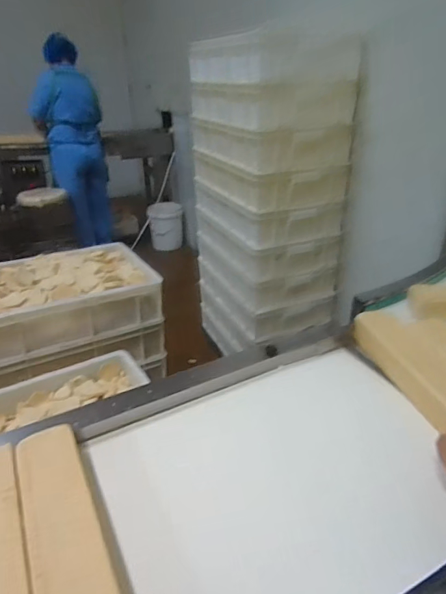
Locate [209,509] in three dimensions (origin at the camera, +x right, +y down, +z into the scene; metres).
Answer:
(-0.019, 0.310, 0.616)

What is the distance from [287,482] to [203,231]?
1571mm

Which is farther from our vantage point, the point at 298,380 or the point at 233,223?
the point at 233,223

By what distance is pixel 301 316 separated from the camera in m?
1.817

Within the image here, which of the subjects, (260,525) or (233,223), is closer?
(260,525)

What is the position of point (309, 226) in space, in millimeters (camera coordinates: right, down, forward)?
(339, -277, 1666)

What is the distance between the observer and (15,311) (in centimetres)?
107.5

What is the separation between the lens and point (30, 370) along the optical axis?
47.43 inches

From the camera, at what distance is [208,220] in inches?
77.49

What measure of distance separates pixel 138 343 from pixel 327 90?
106.3cm

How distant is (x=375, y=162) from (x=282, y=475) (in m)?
1.261

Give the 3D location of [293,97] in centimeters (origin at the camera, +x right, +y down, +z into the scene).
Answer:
(23.6, -66.8, 141.6)

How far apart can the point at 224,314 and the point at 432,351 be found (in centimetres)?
142.5

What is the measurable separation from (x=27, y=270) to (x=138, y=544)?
1.016 m

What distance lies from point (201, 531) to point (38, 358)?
2.592 ft

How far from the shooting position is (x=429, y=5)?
1190 mm

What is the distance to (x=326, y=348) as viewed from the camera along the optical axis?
0.843 metres

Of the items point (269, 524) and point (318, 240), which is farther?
point (318, 240)

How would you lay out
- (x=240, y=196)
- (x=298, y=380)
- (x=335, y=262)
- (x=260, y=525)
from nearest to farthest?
(x=260, y=525), (x=298, y=380), (x=240, y=196), (x=335, y=262)

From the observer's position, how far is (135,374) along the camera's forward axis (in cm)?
118.8

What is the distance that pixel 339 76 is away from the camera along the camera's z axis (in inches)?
56.45

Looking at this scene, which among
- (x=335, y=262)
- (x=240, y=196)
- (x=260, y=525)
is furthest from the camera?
(x=335, y=262)

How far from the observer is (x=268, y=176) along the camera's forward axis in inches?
57.70
